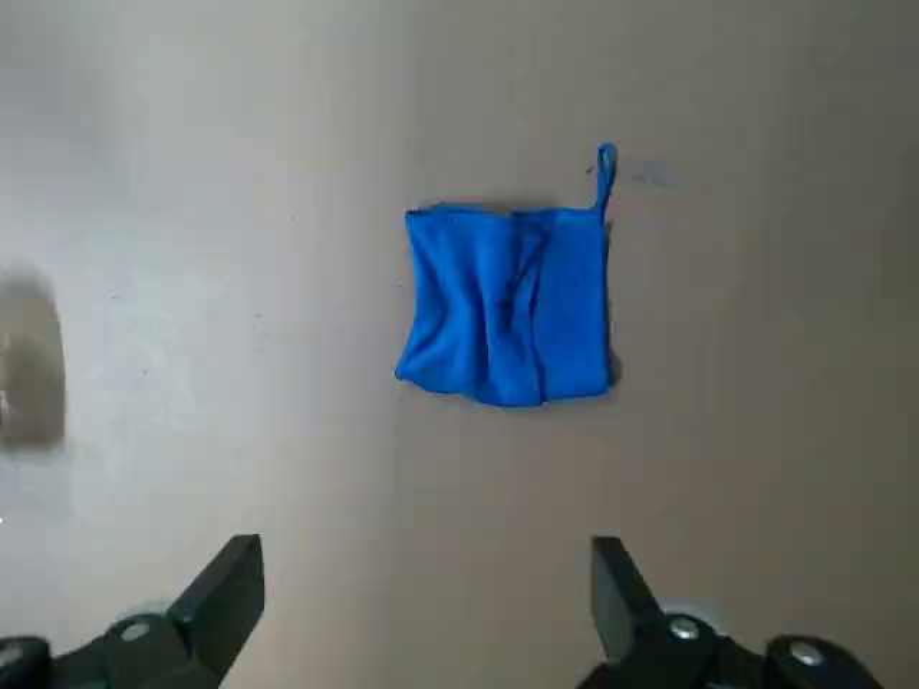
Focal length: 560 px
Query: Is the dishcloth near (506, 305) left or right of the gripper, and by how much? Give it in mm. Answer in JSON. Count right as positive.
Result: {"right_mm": 40}
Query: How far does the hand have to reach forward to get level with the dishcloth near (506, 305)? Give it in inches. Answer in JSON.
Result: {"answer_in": 10.4}
